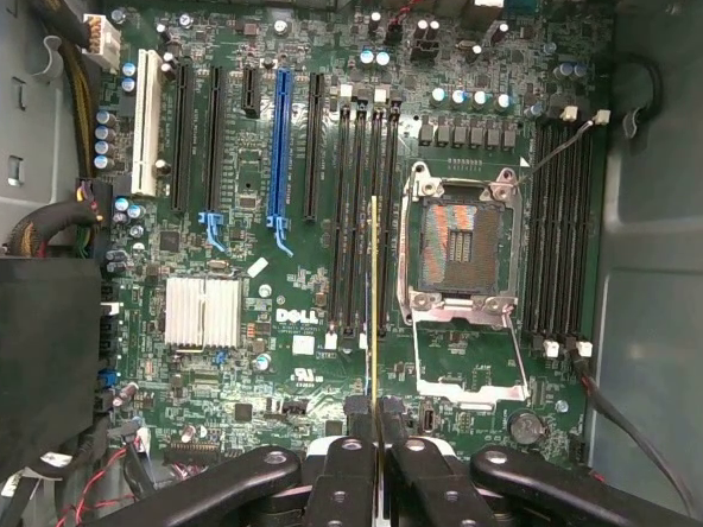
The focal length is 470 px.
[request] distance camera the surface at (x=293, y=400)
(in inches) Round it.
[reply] 12
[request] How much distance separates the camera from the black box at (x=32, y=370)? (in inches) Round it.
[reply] 8
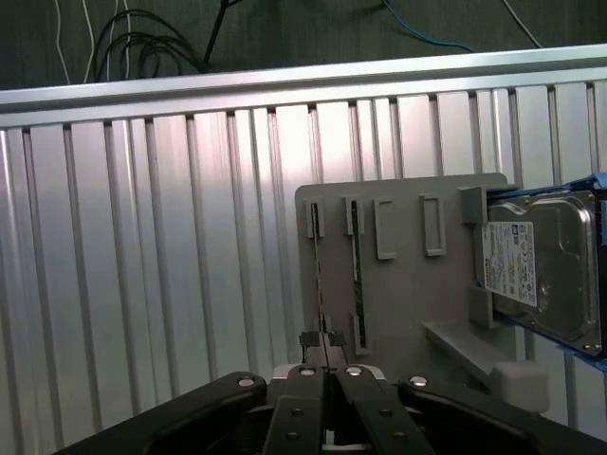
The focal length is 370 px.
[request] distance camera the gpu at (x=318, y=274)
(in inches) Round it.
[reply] 14
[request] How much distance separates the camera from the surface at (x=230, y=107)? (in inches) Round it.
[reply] 14
